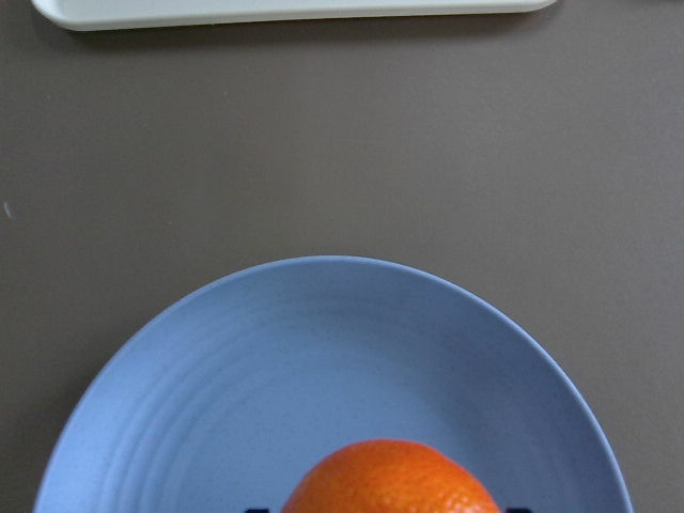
### In terms of distance to the camera, which is greater: the spot at pixel (580, 27) or the spot at pixel (517, 436)?
the spot at pixel (580, 27)

### Please tell me the depth of the spot at pixel (27, 430) as seen from the camera. In millimeters, please.
228 mm

### distance from the spot at pixel (160, 463) to the spot at pixel (27, 430)? In millimeters, please.
69 mm

### Okay, how far behind the spot at pixel (160, 463) does the spot at pixel (591, 121) sit? In millimeters, please.
44 mm

### Tell me the distance between the camera and the spot at pixel (97, 335). In millimeters, please.
239 mm

